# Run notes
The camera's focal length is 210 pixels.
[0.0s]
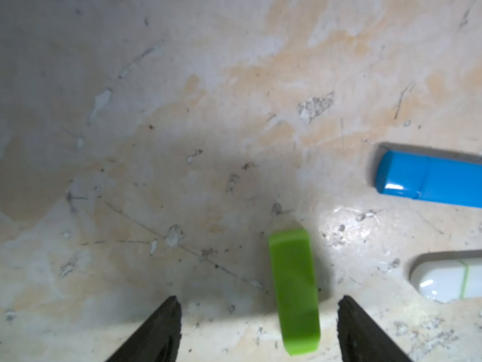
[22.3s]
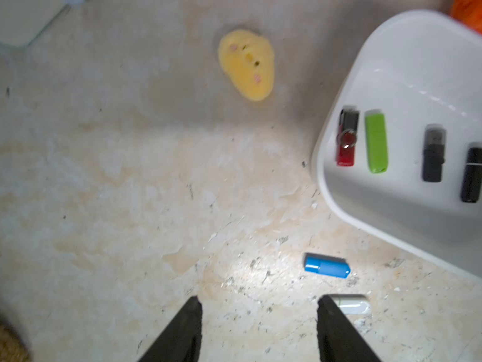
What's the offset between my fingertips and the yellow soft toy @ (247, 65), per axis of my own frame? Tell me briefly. 1.9 cm left, 9.3 cm up and 16.1 cm forward.
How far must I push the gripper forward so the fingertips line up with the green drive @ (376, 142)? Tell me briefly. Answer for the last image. Something like 15.7 cm.
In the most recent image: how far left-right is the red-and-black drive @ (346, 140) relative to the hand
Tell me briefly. Roughly 8.4 cm right.
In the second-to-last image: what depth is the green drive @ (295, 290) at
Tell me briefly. Looks like 8.6 cm.
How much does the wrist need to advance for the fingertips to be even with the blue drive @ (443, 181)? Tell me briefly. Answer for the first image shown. 1.2 cm more.
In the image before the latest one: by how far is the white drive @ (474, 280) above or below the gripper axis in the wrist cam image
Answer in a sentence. Jog 0.9 cm up.
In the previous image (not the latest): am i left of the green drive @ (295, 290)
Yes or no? Yes.
